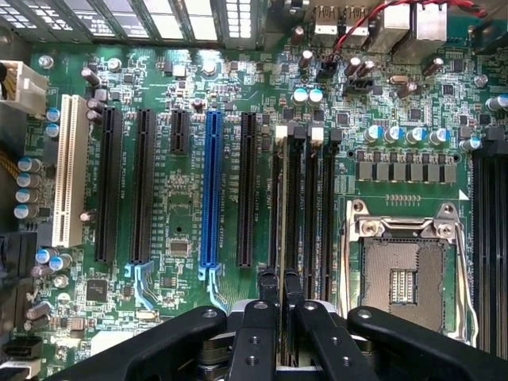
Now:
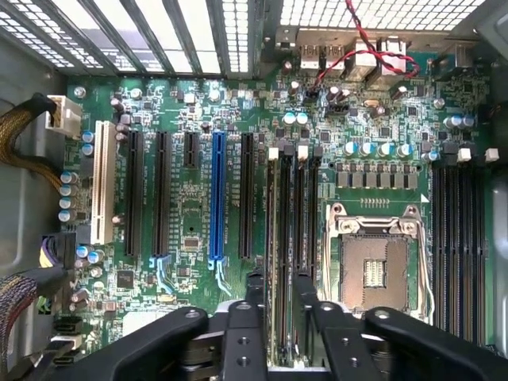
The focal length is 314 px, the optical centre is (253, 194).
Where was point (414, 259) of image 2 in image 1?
[451, 270]
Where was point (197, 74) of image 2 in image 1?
[188, 41]
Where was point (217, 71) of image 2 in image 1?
[214, 37]
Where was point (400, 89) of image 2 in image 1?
[435, 61]
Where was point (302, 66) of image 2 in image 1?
[317, 31]
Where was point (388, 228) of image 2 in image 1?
[420, 231]
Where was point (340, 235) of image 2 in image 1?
[361, 239]
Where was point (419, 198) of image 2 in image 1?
[457, 195]
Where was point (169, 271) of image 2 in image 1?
[151, 281]
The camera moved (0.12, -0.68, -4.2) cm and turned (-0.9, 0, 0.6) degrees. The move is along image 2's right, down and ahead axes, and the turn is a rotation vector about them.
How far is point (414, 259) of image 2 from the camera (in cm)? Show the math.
Same point in image 1: (451, 270)
Lens distortion: small
With the camera's turn undone = (451, 270) rotated by (0.9, 0, -0.6) degrees = (451, 263)
Disparity in x = 451 - 414 = 37 px
Pixels from centre = 451 - 253 = 198 px
Depth = (focal length · move right - pixels from centre · move ahead) / disparity = (314 · 0.12 - 198 · (-4.2)) / 37 = (37.68 - (-831.6)) / 37 = 869.28 / 37 = 23.5 cm
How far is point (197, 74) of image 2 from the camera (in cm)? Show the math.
Same point in image 1: (188, 41)
Lens distortion: small
With the camera's turn undone = (188, 41) rotated by (0.9, 0, -0.6) degrees = (186, 36)
Disparity in y = 36 - 74 = -38 px
Pixels from centre = 36 - 194 = -158 px
Depth = (focal length · move down - pixels from centre · move ahead) / disparity = (314 · (-0.68) - (-158) · (-4.2)) / (-38) = (-213.52 - 663.6) / (-38) = -877.12 / (-38) = 23.1 cm
